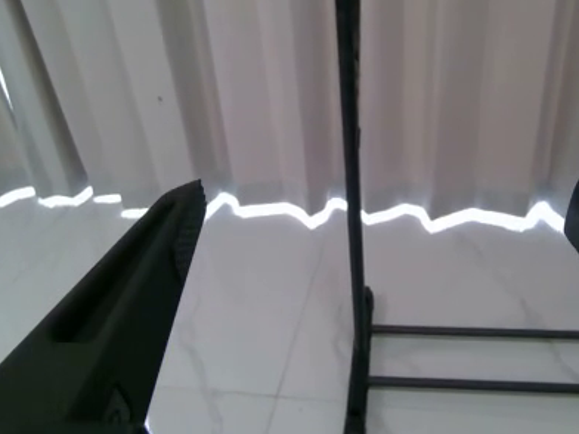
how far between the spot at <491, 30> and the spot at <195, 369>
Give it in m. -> I'd say 1.01 m.
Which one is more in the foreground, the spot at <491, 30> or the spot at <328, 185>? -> The spot at <491, 30>.
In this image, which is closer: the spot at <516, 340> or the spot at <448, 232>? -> The closer one is the spot at <516, 340>.
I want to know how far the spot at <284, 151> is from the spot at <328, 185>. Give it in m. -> About 0.16 m apart.
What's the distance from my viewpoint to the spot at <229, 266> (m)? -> Looks like 1.28 m.
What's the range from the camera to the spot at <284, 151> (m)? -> 1.34 m, roughly.
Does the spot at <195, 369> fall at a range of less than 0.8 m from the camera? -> Nope
